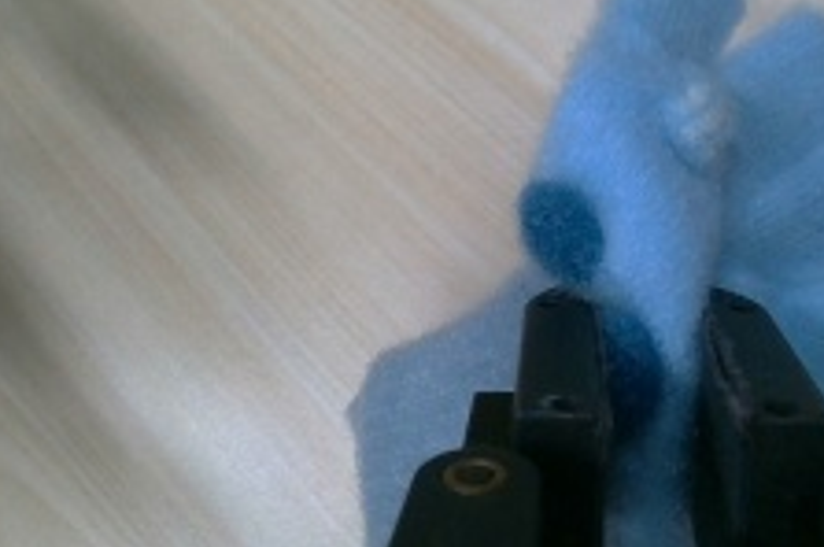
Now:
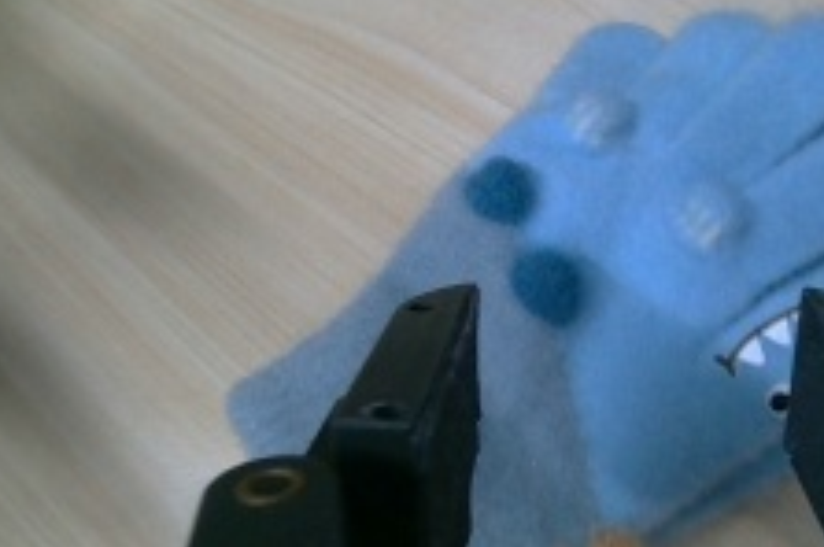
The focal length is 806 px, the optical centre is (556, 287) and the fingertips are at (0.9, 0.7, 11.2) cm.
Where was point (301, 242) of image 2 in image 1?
[368, 217]
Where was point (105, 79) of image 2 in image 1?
out of view
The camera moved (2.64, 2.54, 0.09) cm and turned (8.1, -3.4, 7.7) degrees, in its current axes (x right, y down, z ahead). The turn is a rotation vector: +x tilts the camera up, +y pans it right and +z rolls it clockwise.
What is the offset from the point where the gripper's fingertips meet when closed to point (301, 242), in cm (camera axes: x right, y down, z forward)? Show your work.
Same point in image 1: (368, 217)
Lens distortion: small
Corrected for the turn = (368, 217) rotated by (-8.1, 3.4, -7.7) degrees = (418, 353)
Parallax in x = 418 - 301 = 117 px
Pixels from centre = 418 - 556 = -138 px
Depth = (focal length * move right - pixels from centre * move ahead) / parallax = (806 * 2.64 - (-138) * 0.09) / 117 = (2127.84 - (-12.42)) / 117 = 2140.26 / 117 = 18.3 cm
Right of the camera = (x - centre x) * depth / focal length = (301 - 556) * 18.3 / 806 = -5.8 cm
Down from the camera = (y - centre y) * depth / focal length = (242 - 287) * 18.3 / 806 = -1.0 cm
From the fingertips = (right, down, depth) - fingertips = (-5.8, -1.0, 18.3) - (0.9, 0.7, 11.2) = (-6.7, -1.7, 7.1) cm
Would closing now pinch that exact spot? no
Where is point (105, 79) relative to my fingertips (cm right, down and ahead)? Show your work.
Same point in image 1: out of view, so can't triangulate
Depth ~ 22.3 cm
Right of the camera = (x - centre x) * depth / focal length = (105 - 556) * 22.3 / 806 = -12.5 cm
Down from the camera = (y - centre y) * depth / focal length = (79 - 287) * 22.3 / 806 = -5.8 cm
From the fingertips = (right, down, depth) - fingertips = (-12.5, -5.8, 22.3) - (0.9, 0.7, 11.2) = (-13.4, -6.5, 11.1) cm
Would closing now pinch that exact spot? no
